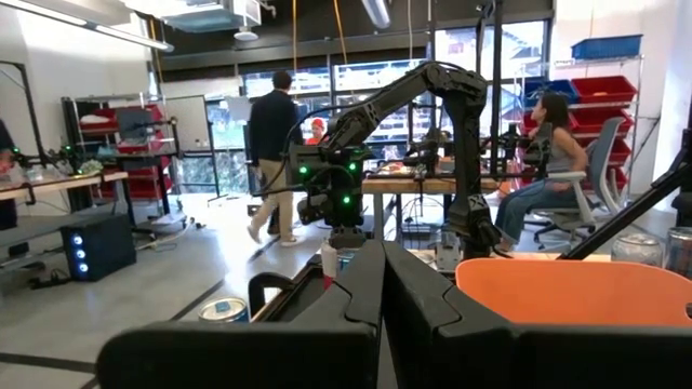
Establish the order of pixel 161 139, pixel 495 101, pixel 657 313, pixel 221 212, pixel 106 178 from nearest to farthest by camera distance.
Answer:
1. pixel 657 313
2. pixel 495 101
3. pixel 106 178
4. pixel 161 139
5. pixel 221 212

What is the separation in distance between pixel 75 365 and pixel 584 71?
19.153 feet

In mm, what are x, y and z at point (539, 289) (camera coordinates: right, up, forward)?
(277, -133, 508)

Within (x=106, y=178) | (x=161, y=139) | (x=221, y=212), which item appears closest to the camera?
(x=106, y=178)

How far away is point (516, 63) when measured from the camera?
15.708 ft

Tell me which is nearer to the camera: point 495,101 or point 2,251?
point 495,101

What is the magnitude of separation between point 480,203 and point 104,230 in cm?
343.3

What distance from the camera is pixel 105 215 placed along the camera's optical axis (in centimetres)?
319.3

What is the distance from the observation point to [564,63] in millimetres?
4444

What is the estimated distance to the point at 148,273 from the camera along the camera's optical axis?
3.116 metres

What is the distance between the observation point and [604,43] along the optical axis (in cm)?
416.3

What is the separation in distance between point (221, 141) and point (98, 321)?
329.5 centimetres

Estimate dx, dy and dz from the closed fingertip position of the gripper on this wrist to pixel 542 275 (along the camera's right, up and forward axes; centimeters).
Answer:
(27.0, -9.3, 39.6)

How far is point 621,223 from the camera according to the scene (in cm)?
63.8

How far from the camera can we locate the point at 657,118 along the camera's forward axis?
4289mm

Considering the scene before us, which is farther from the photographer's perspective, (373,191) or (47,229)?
(47,229)

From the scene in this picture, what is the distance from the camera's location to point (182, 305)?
251.5 centimetres

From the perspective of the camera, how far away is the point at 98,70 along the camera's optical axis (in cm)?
428.9

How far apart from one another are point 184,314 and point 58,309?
101.9 centimetres

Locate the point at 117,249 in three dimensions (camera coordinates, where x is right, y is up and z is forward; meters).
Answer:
(-2.147, -0.473, 3.210)

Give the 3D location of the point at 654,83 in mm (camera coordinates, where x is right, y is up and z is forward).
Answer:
(3748, 1404, 4253)

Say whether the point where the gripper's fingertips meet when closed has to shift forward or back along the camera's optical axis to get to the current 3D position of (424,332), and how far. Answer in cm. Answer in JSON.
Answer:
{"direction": "back", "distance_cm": 4.6}

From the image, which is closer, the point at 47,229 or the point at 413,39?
the point at 47,229

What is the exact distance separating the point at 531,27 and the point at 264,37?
3.606 m

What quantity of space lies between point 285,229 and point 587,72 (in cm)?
431.4

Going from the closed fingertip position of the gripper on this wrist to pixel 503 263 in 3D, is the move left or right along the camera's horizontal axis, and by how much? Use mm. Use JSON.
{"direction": "right", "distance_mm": 219}

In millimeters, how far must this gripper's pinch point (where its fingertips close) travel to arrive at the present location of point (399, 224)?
3078
